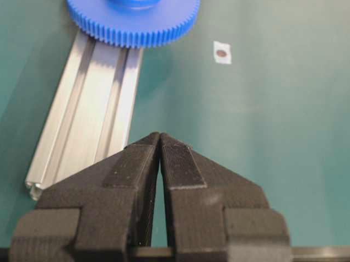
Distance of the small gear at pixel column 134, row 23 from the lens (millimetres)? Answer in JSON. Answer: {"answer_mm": 316}
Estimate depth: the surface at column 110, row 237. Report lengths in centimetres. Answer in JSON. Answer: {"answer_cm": 8.8}
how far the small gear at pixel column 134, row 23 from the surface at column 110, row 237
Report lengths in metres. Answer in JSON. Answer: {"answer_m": 0.260}
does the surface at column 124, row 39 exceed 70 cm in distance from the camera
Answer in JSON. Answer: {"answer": false}
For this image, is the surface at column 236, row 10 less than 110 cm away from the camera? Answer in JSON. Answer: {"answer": true}
